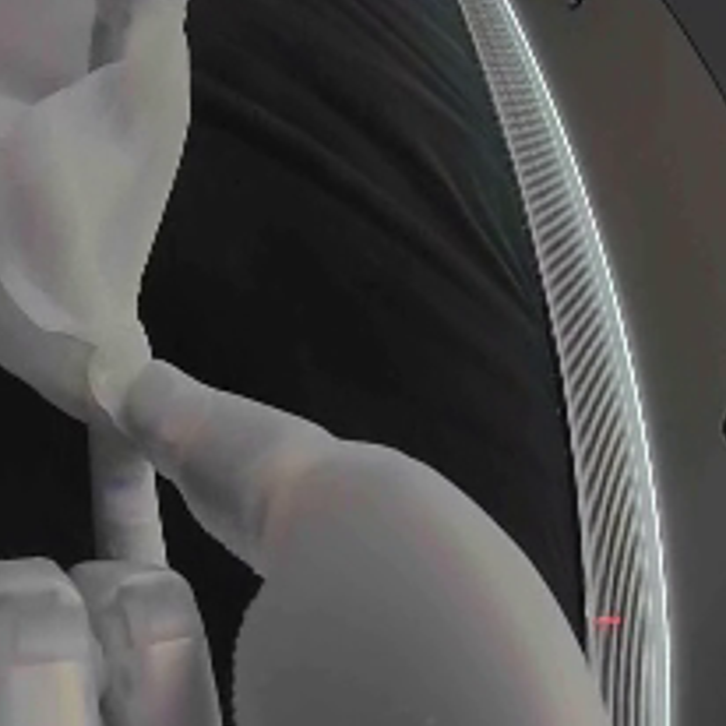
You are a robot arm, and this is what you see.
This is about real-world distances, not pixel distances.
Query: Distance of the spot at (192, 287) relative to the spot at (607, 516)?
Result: My estimate is 1103mm.
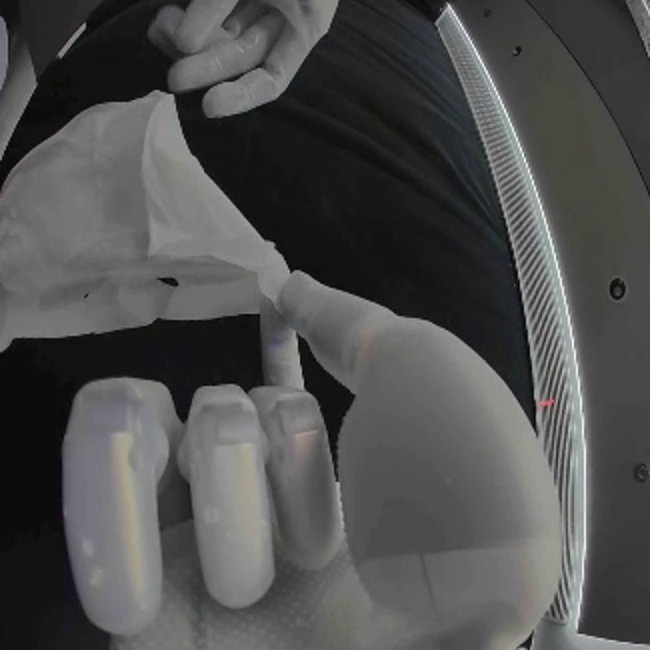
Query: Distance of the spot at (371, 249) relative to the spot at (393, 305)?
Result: My estimate is 135mm.
